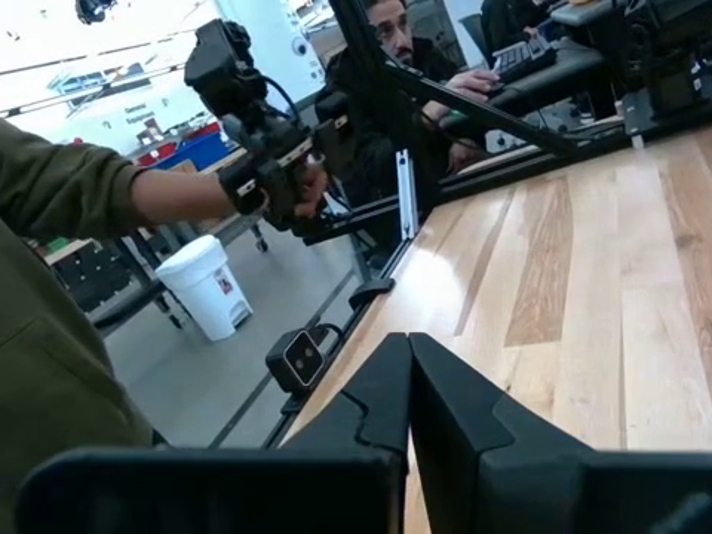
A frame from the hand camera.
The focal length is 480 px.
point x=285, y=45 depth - 4196mm.
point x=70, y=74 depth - 4049mm.
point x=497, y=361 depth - 383mm.
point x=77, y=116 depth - 4095mm.
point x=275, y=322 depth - 3126mm.
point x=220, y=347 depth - 3205mm.
